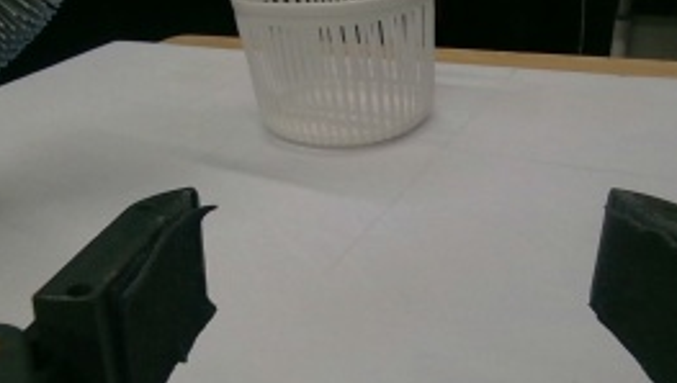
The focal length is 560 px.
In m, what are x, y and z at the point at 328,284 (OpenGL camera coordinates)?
(-0.004, -0.042, -0.252)

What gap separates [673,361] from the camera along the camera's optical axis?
0.080m

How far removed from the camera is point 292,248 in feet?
0.920

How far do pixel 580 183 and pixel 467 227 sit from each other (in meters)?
0.072

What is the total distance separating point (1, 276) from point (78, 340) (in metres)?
0.269

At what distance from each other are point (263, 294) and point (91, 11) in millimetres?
1424

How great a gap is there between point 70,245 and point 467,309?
0.714 ft

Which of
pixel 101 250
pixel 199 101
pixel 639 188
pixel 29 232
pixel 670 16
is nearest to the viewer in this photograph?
pixel 101 250

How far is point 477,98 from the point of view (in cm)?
41.3

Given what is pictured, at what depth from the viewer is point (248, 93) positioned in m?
0.491

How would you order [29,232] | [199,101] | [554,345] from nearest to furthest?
[554,345] → [29,232] → [199,101]

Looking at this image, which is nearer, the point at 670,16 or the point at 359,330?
the point at 359,330

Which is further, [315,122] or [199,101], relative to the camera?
[199,101]

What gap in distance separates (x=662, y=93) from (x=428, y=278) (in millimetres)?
249

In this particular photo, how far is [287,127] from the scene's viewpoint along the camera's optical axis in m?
0.379

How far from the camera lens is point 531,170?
31.3cm

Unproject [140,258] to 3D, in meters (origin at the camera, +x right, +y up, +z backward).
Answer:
(-0.027, -0.009, -0.076)

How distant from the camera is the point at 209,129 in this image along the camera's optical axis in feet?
1.407

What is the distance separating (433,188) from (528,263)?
0.262 feet

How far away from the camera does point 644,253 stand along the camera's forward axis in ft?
0.277

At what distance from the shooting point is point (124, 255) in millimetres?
75

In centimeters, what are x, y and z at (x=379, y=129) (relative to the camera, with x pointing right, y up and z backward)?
(2.7, 3.9, -35.8)

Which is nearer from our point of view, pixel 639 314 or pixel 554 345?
pixel 639 314
